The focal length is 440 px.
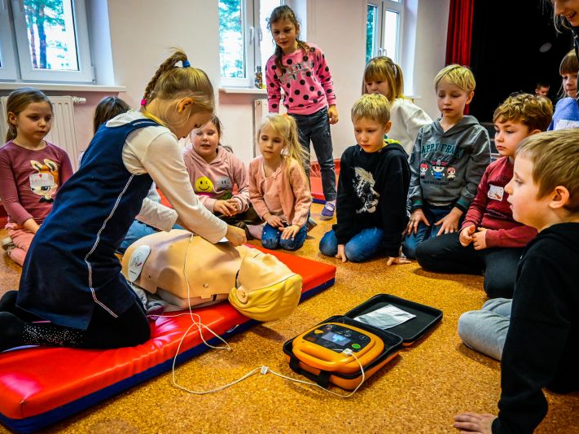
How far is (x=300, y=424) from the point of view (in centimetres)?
115

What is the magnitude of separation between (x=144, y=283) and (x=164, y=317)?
0.22 metres

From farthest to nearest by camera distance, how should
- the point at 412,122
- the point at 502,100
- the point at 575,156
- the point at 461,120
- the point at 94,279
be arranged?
1. the point at 502,100
2. the point at 412,122
3. the point at 461,120
4. the point at 94,279
5. the point at 575,156

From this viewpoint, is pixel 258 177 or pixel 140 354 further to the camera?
pixel 258 177

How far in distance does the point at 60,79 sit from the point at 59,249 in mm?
2787

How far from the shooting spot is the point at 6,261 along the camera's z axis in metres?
2.39

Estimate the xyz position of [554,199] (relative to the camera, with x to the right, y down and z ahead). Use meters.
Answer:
(0.64, -0.04, 1.05)

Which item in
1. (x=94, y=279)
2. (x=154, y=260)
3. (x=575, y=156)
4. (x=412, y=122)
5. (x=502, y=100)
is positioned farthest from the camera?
(x=502, y=100)

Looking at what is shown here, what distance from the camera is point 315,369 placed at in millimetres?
1313

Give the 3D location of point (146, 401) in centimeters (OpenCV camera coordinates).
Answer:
(-40, 52, 124)

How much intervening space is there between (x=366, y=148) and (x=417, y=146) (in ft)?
1.44

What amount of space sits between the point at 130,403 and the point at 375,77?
242 centimetres

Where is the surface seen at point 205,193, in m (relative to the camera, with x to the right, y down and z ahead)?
(-0.54, -0.15, 2.81)

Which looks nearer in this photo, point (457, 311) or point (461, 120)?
point (457, 311)

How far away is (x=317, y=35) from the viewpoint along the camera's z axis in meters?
5.02

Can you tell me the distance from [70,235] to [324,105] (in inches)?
99.1

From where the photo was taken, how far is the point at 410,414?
1.19 meters

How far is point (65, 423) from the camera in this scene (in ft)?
3.79

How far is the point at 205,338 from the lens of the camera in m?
1.48

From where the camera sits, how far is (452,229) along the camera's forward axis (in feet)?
7.75

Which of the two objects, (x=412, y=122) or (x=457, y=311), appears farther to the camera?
(x=412, y=122)

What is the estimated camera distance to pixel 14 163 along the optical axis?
2451 mm

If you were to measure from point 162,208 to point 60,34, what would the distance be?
8.39 feet
